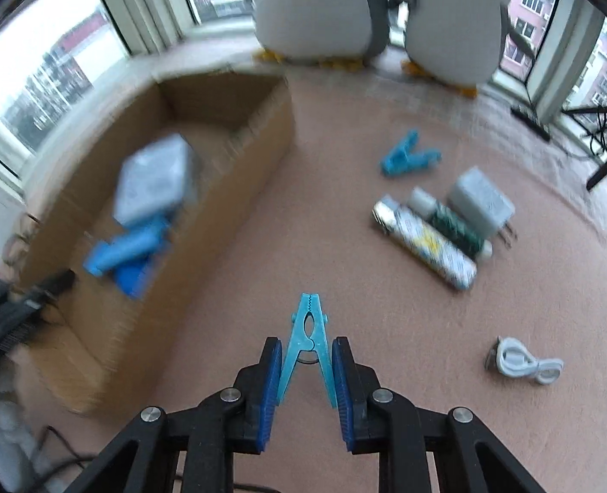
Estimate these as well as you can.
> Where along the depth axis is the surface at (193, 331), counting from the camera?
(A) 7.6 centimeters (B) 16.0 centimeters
B
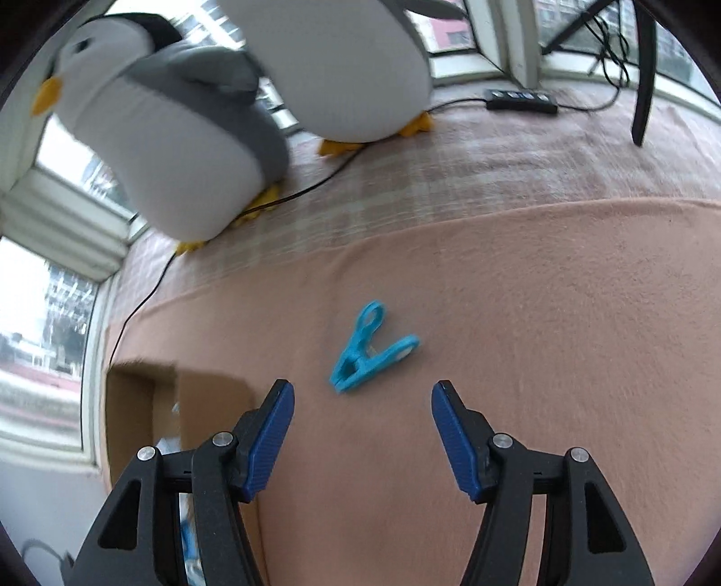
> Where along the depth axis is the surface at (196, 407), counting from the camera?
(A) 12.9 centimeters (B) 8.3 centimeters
A
